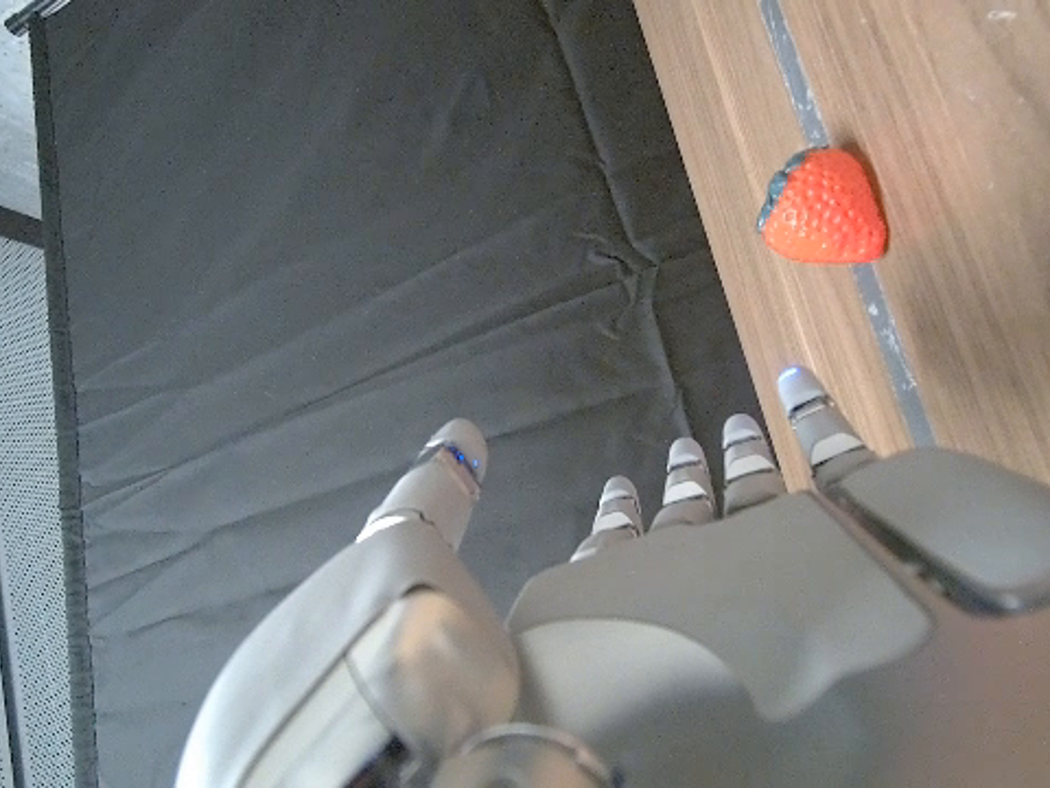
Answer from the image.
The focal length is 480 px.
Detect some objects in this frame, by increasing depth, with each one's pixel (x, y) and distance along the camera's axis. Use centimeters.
1. red strawberry: [821, 206]; 18.8 cm
2. black cloth: [292, 244]; 56.5 cm

